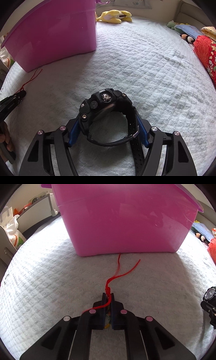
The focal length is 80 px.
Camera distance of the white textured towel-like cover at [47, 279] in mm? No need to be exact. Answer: About 143 mm.
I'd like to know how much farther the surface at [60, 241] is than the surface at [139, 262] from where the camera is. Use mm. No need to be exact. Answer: About 67 mm.
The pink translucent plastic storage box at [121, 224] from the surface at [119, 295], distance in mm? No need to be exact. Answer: About 113 mm.
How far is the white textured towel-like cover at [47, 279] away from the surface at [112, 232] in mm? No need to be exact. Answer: About 161 mm.
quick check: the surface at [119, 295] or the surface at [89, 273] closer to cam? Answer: The surface at [119, 295].
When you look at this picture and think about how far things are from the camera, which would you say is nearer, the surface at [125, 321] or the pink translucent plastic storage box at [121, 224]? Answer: The surface at [125, 321].
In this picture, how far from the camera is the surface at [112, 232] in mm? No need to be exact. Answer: About 130 mm.
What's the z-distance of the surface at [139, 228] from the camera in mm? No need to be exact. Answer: About 123 mm.
